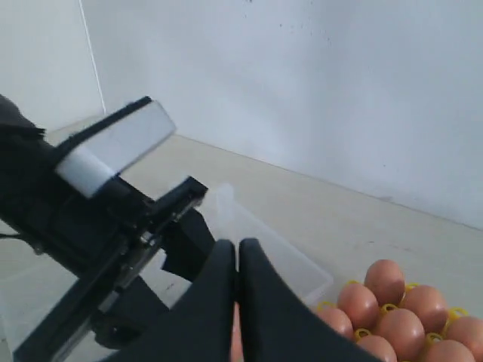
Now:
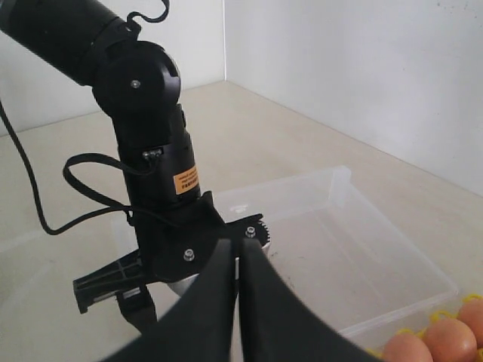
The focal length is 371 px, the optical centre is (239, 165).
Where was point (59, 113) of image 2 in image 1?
out of view
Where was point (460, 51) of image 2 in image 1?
[306, 66]
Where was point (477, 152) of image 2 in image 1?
[336, 152]
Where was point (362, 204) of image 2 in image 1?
[248, 216]
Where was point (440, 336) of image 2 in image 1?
hidden
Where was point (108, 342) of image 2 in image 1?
out of view
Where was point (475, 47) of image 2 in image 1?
[317, 61]
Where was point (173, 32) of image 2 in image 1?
[35, 70]
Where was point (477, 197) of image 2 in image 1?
[344, 190]
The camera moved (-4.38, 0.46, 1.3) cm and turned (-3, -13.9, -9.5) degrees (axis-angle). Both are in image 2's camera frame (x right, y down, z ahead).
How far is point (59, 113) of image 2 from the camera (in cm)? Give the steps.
Match in image 1: out of view, so can't triangulate
Depth ≈ 89.0 cm
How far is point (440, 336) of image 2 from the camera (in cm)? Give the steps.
Match in image 1: hidden, so can't triangulate
Depth ≈ 34.8 cm
